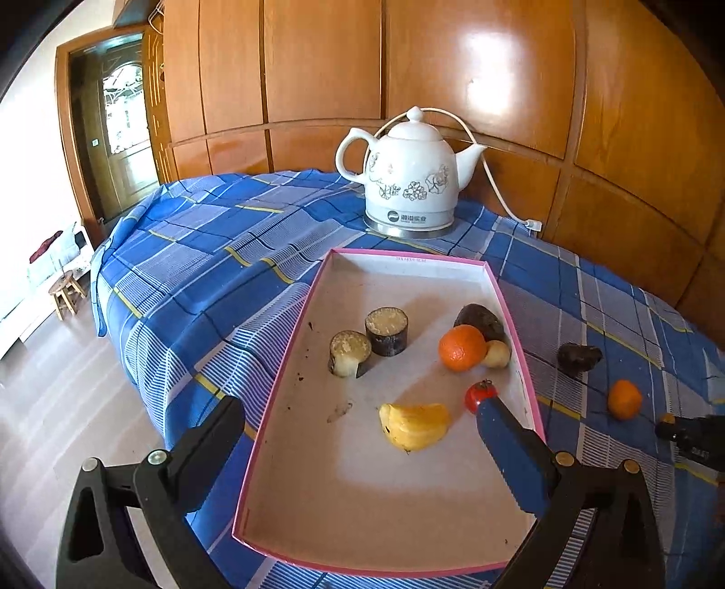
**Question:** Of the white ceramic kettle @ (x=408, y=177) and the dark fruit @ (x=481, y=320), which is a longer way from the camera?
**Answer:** The white ceramic kettle

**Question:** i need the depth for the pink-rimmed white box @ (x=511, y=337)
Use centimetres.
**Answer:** About 22.0 cm

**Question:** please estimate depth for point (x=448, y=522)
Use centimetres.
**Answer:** About 13.6 cm

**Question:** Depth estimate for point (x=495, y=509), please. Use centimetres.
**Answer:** About 13.9 cm

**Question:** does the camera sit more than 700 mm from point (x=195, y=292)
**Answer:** No

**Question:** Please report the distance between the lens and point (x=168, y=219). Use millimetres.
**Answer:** About 538 mm

